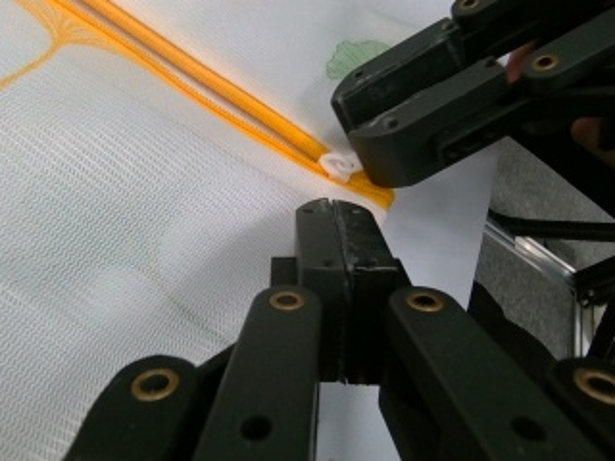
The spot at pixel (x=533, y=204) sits 49 in from the camera.
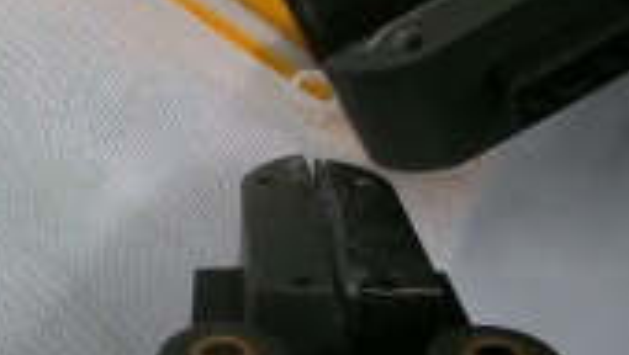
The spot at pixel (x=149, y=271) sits 4 in from the camera.
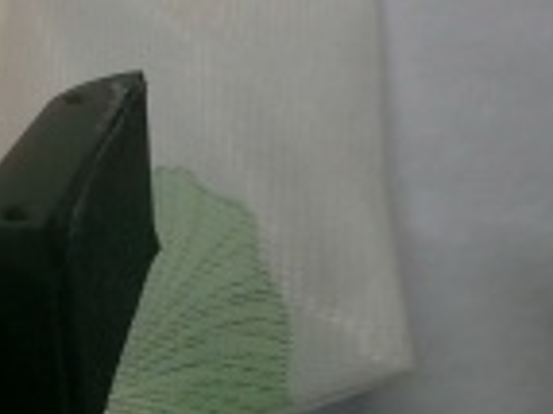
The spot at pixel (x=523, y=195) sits 6 in from the camera.
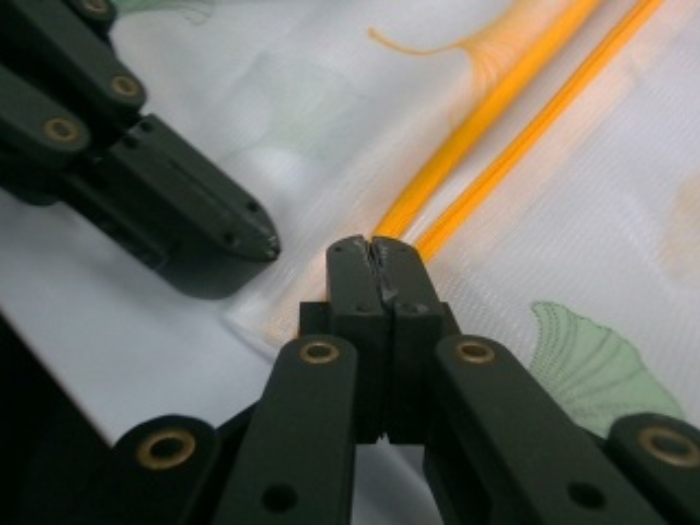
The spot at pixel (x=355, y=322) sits 3 in from the camera.
